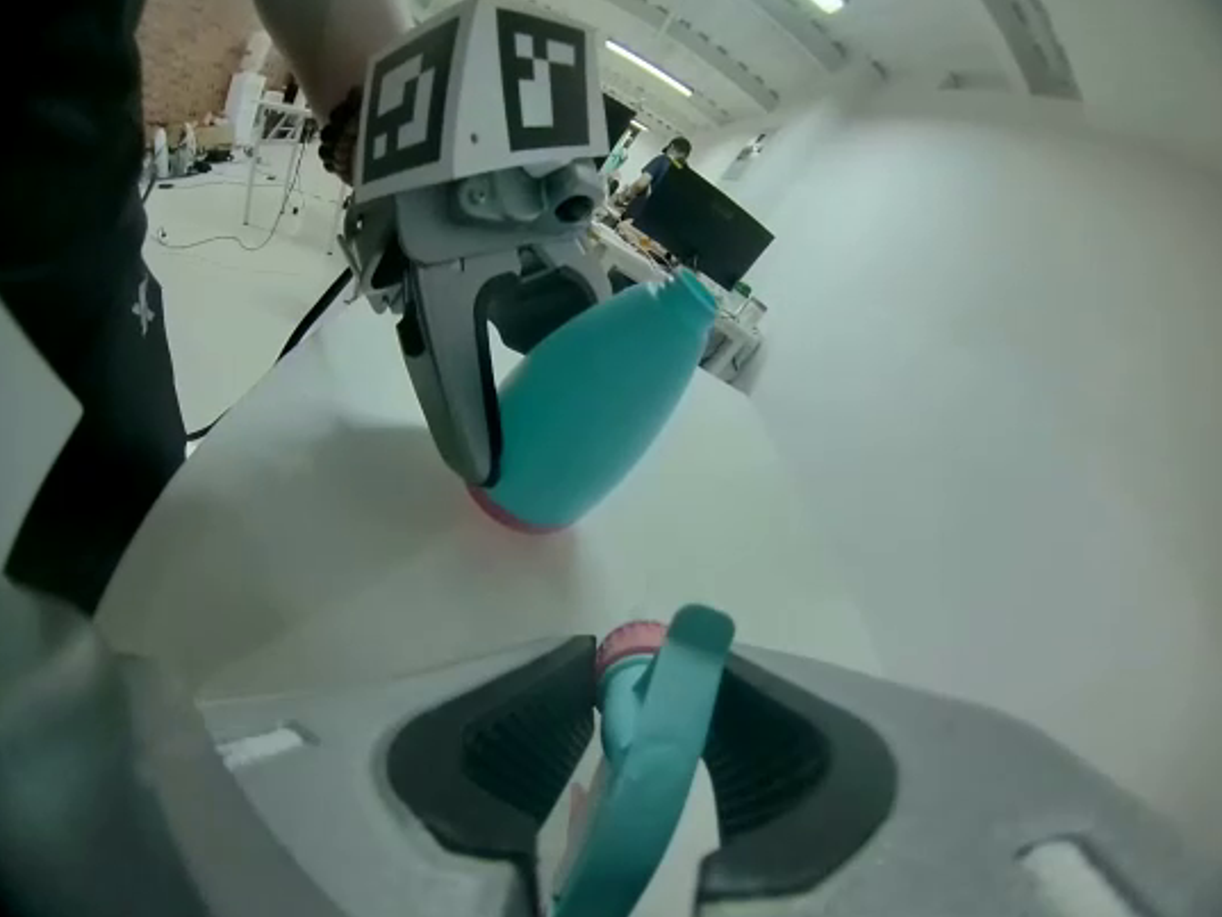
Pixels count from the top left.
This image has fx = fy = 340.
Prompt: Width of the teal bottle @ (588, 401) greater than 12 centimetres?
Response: Nope.

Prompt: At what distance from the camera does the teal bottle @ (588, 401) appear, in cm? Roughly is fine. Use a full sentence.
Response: The camera sees the teal bottle @ (588, 401) at a depth of 13 centimetres.

